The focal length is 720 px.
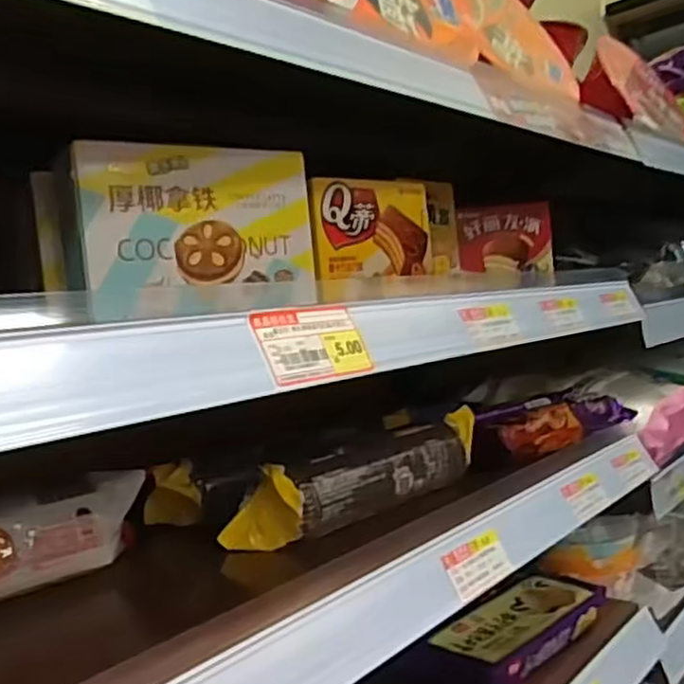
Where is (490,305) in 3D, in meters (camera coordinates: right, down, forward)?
(0.100, -0.024, 0.484)

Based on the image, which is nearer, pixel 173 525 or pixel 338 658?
pixel 338 658

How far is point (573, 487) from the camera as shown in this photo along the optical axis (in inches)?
22.78

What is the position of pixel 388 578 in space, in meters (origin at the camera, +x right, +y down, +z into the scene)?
(0.027, 0.134, 0.404)

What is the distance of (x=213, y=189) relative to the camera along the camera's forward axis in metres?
0.395

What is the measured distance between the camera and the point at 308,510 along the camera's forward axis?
44.7 cm

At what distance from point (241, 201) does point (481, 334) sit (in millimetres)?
176

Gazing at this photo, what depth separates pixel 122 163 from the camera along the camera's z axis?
36.8 cm

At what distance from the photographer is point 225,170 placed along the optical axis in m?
0.400

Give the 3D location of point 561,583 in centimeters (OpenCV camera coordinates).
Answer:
(21.6, 23.8, 70.4)

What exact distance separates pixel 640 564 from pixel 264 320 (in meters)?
0.645

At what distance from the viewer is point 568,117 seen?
57.8 cm

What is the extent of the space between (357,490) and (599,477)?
0.254 m

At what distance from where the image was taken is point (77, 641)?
1.373ft

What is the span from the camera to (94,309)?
35.5 cm

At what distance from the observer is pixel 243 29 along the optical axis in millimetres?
471

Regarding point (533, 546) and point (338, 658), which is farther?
point (533, 546)

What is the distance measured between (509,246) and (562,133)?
141 mm

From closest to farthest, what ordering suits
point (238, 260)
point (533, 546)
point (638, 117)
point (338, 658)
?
point (338, 658), point (238, 260), point (533, 546), point (638, 117)

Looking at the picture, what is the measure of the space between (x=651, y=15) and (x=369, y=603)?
1522mm

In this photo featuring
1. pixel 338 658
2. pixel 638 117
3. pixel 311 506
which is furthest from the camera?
pixel 638 117

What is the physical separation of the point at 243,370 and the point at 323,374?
4.4 centimetres

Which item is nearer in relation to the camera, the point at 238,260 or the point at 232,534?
the point at 238,260
